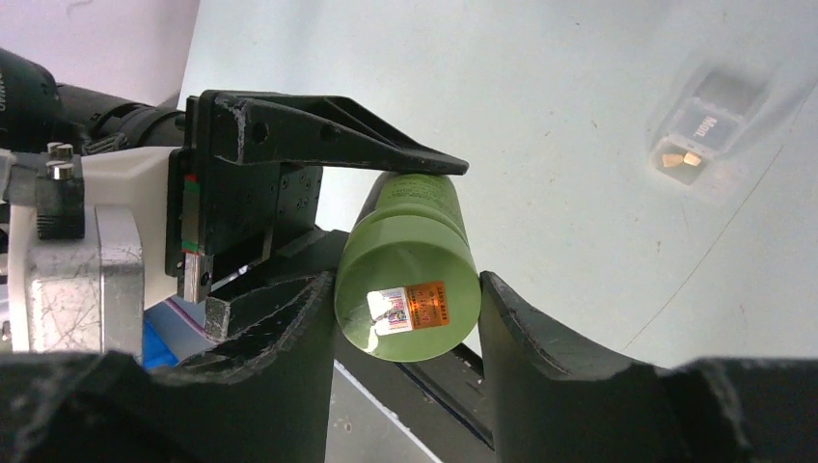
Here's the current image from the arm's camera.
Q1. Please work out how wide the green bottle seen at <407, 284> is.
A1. About 4.2 cm

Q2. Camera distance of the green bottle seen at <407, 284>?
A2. About 12.8 cm

